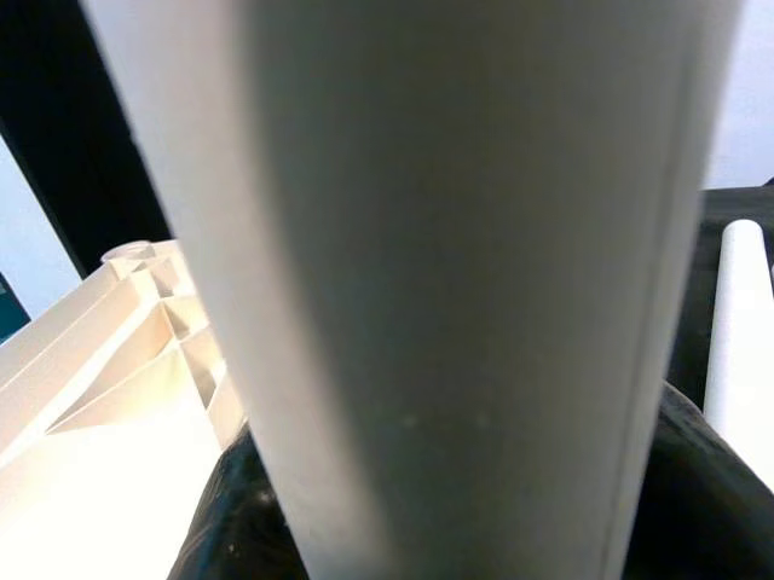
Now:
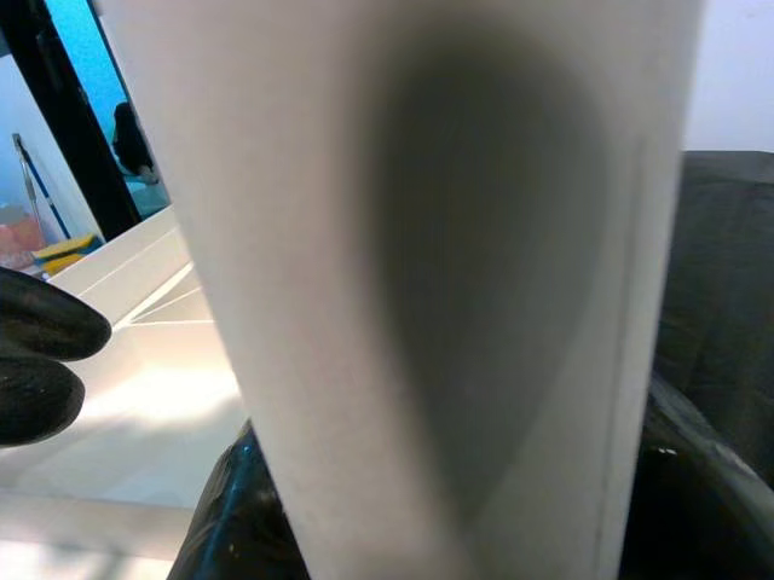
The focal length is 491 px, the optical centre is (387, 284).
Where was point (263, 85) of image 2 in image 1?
out of view
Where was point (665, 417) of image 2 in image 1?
on the gripper
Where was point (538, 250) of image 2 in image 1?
out of view
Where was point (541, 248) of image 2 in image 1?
out of view
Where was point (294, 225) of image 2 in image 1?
out of view
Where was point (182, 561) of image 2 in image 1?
on the gripper
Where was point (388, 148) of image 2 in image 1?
out of view
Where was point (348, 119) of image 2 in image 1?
out of view
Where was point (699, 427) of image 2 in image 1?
on the gripper
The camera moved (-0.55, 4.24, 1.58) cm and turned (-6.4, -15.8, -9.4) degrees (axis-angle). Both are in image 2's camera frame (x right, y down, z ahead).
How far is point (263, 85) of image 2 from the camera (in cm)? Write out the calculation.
Same point in image 1: out of view, so can't triangulate
Estimated depth ≈ 4.0 cm
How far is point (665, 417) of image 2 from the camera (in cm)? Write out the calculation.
Same point in image 1: it moves with the camera, so can't triangulate
Estimated depth ≈ 6.4 cm
